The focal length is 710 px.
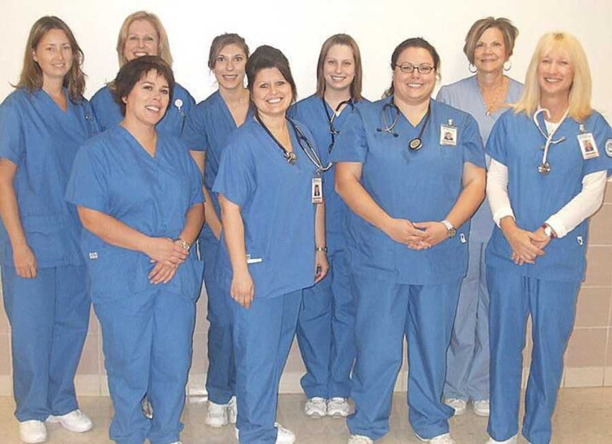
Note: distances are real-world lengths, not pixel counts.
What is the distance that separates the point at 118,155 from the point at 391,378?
1.25 meters

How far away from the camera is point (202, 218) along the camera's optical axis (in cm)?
247

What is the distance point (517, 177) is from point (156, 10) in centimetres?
167

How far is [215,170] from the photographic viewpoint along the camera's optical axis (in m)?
2.72

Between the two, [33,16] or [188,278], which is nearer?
[188,278]

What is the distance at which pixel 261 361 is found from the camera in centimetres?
240

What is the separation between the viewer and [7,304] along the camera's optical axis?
2666mm

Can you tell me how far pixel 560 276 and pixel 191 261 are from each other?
1.27 meters

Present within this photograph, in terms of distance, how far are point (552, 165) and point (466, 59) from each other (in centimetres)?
95

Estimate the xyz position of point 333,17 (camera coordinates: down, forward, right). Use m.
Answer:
(-0.89, 3.07, 0.12)

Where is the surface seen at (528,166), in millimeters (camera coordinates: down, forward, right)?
(-189, 2402, 756)

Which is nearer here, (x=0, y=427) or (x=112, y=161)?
(x=112, y=161)

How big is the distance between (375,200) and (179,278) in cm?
73

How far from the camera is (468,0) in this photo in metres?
3.10

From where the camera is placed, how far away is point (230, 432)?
113 inches

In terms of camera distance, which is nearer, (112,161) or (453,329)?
(112,161)

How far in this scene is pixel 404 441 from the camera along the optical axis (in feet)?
9.11

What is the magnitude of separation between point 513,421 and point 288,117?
4.58 ft

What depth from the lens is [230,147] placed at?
229 centimetres

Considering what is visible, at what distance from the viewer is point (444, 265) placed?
2490mm

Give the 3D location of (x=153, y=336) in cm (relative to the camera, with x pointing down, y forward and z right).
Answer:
(38, 236, -51)
